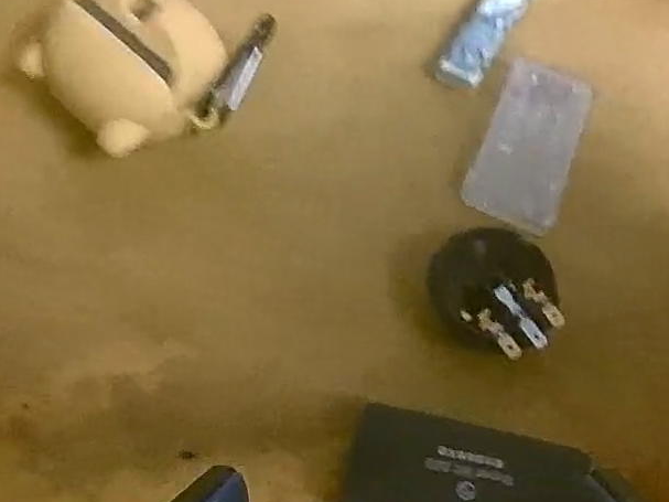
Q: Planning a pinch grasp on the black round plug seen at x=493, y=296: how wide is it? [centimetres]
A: roughly 4.0 centimetres
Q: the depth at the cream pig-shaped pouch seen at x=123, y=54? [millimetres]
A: roughly 238 millimetres
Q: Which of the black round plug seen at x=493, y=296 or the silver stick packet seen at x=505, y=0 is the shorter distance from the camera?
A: the black round plug
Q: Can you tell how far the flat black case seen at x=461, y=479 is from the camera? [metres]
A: roughly 0.225 metres
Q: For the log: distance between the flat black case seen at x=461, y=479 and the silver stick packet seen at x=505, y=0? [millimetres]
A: roughly 191 millimetres
